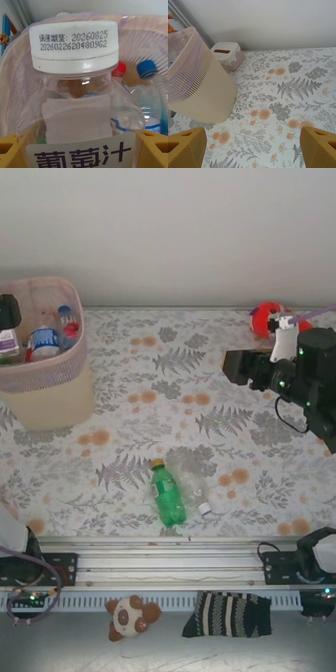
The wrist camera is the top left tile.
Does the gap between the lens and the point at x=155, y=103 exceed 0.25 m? no
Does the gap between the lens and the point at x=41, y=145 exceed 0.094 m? no
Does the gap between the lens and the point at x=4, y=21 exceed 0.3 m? yes
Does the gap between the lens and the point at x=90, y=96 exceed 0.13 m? no
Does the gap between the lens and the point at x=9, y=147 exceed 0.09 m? no
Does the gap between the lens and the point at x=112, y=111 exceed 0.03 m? yes
